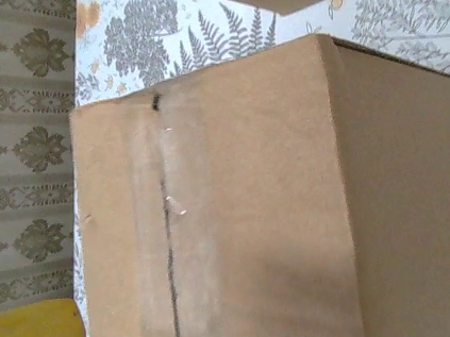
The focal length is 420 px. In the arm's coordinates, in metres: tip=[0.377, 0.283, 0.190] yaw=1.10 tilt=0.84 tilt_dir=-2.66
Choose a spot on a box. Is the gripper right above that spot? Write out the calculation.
Box: at (293, 245)
Going straight down, the gripper lands at: (314, 306)
Gap right in the picture ≈ -0.006 m
Gap up in the picture ≈ 0.014 m
Picture right, in the arm's axes = (cos(yaw), sin(yaw)) = (cos(1.10), sin(1.10)) = (0.454, 0.891)
Picture up, in the arm's axes = (-sin(yaw), cos(yaw)) = (-0.891, 0.454)
Move = gap right × picture right + gap up × picture up = -0.006 × (0.454, 0.891) + 0.014 × (-0.891, 0.454) = (-0.015, 0.001) m
Target = tip + move = (0.377, 0.283) + (-0.015, 0.001) = (0.362, 0.284) m
Distance to move = √((-0.015)² + 0.001²) = 0.015 m
Lined up (within 0.02 m)? 0.015 < 0.02, so yes
